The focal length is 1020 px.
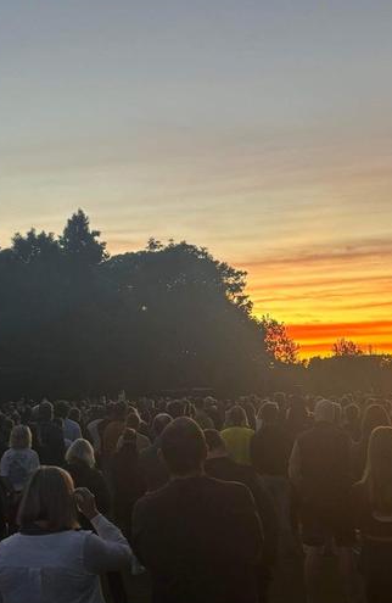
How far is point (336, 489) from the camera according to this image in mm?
10269

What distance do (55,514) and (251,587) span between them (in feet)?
3.27

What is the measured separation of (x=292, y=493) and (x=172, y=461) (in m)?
6.08

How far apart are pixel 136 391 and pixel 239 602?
2876 inches

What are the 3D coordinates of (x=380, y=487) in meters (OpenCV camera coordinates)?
(1.26, 1.27, 6.91)

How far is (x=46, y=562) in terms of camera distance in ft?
15.6

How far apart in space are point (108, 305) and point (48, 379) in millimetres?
7918

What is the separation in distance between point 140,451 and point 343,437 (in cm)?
277

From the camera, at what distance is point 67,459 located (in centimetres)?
942

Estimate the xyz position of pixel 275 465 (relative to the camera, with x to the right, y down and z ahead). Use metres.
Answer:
(1.01, 2.07, 12.77)

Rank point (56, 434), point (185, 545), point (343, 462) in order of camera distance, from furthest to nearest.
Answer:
1. point (56, 434)
2. point (343, 462)
3. point (185, 545)

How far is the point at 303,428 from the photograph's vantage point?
1433 centimetres

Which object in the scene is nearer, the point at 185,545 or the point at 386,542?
the point at 185,545

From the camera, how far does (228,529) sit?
468 centimetres

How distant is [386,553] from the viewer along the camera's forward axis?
685 cm

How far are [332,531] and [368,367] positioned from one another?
64.9 meters

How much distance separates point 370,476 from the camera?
7011 millimetres

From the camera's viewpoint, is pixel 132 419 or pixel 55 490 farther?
pixel 132 419

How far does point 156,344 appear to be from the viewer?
78.6m

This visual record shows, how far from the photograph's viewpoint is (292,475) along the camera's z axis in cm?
1052

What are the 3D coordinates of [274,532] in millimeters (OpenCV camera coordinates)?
(559, 1644, 7156)

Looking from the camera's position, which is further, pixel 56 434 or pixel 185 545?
pixel 56 434

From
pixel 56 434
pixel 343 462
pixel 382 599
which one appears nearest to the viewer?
pixel 382 599
